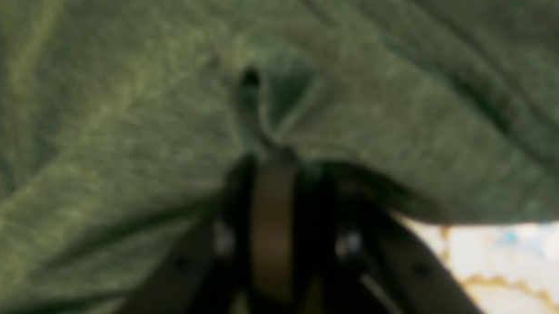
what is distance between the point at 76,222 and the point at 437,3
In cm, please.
It comes to 9.7cm.

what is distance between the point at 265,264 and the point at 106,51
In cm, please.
It comes to 7.5cm.

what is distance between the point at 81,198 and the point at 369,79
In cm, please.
It comes to 7.6cm.

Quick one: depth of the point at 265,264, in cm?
Maybe 9.5cm.

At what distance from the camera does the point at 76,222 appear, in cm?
About 12.6cm.

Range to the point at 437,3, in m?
Its depth is about 0.105m.

